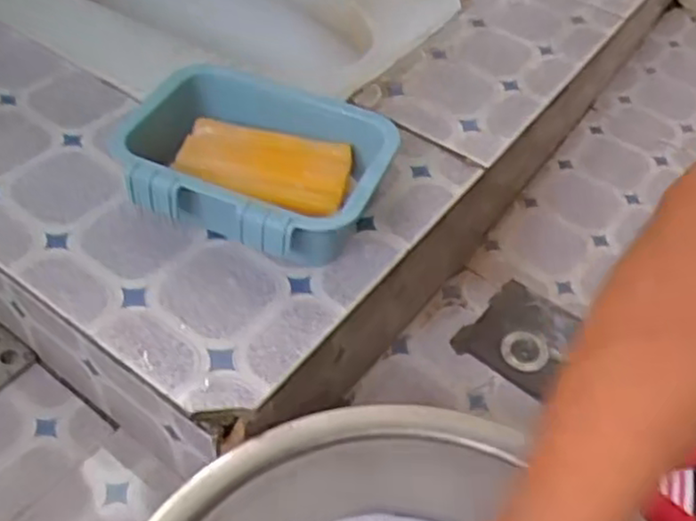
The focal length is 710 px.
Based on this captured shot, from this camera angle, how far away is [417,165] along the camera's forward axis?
56.4cm

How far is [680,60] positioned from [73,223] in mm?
737

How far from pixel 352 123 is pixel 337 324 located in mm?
153

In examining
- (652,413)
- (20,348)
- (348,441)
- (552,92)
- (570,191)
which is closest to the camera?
(652,413)

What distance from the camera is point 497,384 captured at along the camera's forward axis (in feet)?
1.853

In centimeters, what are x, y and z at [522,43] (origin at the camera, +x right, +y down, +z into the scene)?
(16.9, -21.1, 69.0)

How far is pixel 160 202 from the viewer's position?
454mm

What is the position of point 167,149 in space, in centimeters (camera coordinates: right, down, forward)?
(-13.2, -8.1, 52.3)

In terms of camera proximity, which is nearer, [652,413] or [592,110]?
[652,413]

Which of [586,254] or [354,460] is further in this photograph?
[586,254]

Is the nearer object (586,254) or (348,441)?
(348,441)

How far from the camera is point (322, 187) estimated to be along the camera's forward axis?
49.2 cm

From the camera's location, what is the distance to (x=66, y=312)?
0.441m

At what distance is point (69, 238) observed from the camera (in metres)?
0.483

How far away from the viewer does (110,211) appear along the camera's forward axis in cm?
49.7

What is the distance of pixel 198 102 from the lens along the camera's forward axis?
0.521 meters

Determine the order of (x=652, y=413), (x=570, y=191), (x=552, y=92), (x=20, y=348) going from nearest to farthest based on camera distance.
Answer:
(x=652, y=413)
(x=20, y=348)
(x=552, y=92)
(x=570, y=191)

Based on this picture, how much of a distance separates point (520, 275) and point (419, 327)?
0.376 ft

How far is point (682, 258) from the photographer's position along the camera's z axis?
0.301 meters

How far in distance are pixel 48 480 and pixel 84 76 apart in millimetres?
329

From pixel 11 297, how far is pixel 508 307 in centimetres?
39.3

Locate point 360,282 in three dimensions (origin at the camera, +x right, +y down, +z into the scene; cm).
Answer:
(0.8, 1.5, 47.8)

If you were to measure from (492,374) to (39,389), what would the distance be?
0.345 meters
